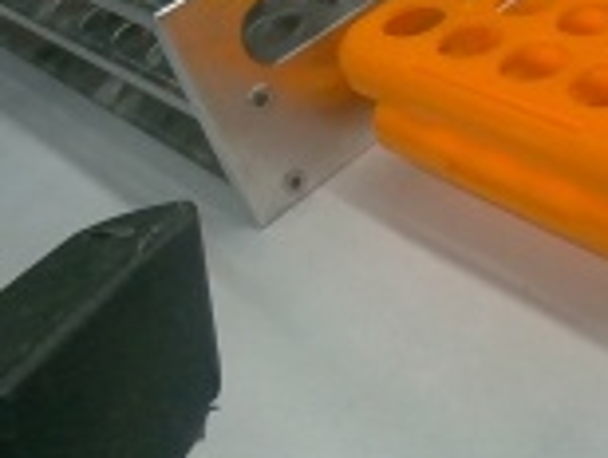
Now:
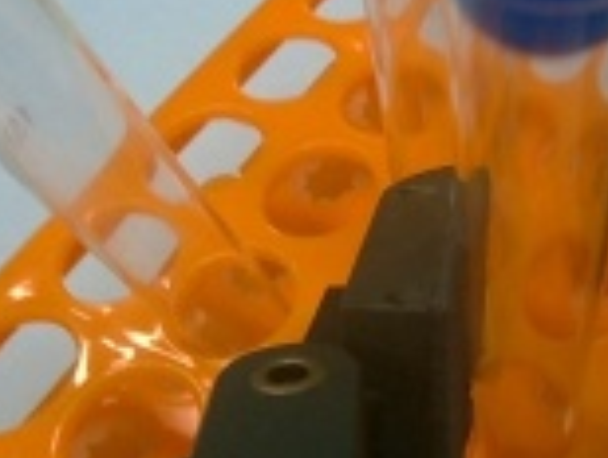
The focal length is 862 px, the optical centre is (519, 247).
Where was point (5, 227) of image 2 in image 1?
out of view
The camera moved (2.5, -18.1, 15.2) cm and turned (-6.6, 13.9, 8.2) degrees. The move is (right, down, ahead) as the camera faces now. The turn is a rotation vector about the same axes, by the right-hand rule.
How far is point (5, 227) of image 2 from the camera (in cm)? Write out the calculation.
Match in image 1: out of view, so can't triangulate
Estimated depth ~ 20.3 cm
